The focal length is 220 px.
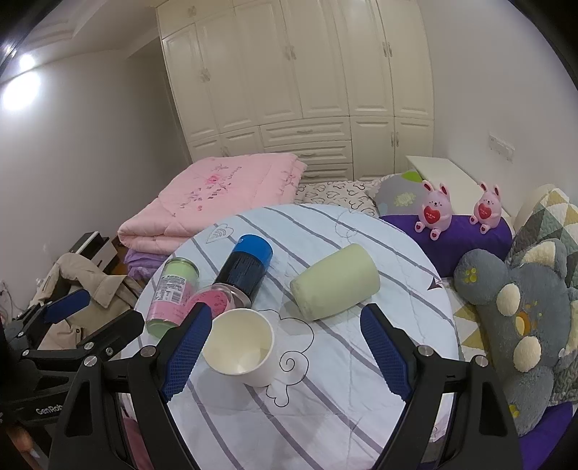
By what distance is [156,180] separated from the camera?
2.719 metres

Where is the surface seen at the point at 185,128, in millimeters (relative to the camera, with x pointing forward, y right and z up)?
(1841, -989, 1184)

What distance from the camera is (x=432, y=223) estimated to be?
0.554 metres

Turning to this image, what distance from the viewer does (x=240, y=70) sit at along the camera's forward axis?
143.0 cm

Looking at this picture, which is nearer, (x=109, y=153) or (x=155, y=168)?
(x=109, y=153)

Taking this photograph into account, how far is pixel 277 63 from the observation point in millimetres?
1362

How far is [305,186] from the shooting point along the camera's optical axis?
1598 mm

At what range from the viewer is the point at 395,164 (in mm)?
1754

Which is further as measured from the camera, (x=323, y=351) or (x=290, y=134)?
(x=290, y=134)

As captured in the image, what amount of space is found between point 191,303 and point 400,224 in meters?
0.621

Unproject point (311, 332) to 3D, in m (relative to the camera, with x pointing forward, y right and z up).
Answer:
(0.276, 0.034, -0.111)

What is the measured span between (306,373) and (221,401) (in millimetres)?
109

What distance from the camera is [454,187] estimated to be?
95.8cm

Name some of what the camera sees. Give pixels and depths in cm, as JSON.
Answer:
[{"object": "round desk", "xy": [361, 397], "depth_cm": 19.5}]

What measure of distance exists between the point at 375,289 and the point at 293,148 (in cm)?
184.6

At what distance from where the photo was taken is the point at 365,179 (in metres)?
1.907

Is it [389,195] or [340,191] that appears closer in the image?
[389,195]

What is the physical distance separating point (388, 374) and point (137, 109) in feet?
11.344
